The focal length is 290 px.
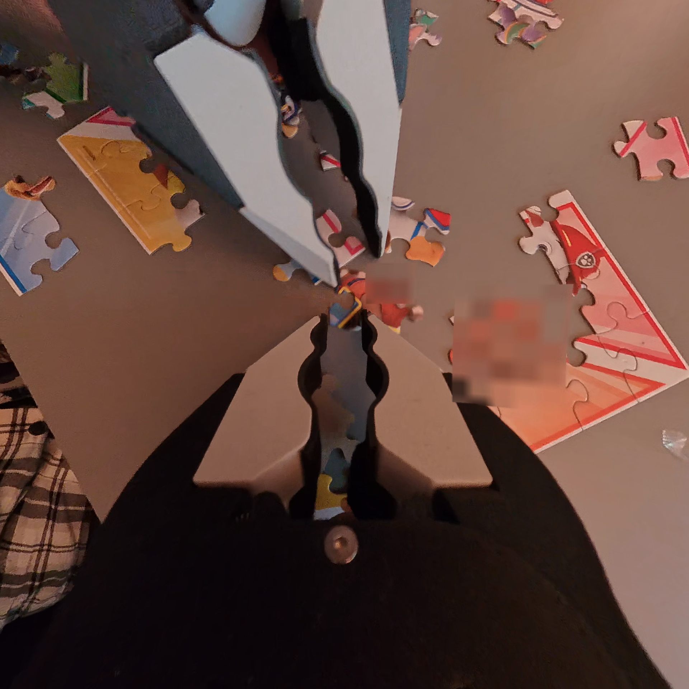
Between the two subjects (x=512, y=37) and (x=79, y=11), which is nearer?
(x=79, y=11)

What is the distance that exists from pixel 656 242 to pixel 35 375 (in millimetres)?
345

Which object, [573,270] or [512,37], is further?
[512,37]

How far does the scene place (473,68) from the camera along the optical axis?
186 millimetres

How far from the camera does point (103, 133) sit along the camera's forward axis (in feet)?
0.582

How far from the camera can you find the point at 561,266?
0.527 ft

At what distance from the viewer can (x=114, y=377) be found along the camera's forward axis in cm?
15.1

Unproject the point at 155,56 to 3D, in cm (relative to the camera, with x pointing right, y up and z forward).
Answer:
(-4.8, 7.3, 7.3)

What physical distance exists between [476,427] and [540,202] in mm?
160

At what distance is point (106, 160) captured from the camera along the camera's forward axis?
0.572 ft

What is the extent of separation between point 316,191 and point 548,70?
0.558 feet

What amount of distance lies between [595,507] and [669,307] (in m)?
0.113

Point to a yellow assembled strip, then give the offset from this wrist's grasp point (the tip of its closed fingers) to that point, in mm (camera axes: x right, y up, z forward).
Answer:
(127,179), offset (-130, 84, 20)

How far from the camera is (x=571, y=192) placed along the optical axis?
6.65 inches

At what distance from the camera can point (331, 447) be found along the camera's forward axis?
0.474 feet

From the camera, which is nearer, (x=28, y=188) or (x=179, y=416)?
(x=179, y=416)

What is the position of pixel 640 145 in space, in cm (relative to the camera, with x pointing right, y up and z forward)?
(17.7, 11.9, 17.3)

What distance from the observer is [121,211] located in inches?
6.63
